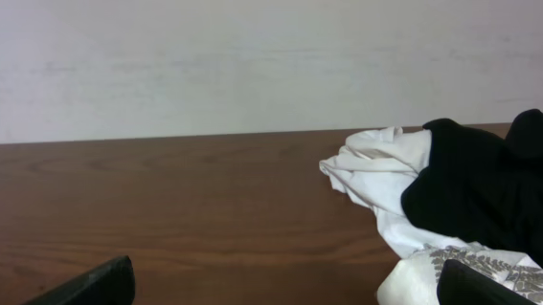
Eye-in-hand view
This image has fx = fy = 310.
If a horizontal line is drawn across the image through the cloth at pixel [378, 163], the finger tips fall below it.
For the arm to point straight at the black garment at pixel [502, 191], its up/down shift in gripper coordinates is 0.082 metres down.
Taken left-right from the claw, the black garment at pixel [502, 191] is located 0.225 metres right.
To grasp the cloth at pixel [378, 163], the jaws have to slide right.
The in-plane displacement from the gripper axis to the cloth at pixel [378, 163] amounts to 0.113 metres right and 0.079 metres down.
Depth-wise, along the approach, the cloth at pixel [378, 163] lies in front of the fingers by 0.280 metres.
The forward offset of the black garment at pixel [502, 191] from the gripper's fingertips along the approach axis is 0.213 metres.
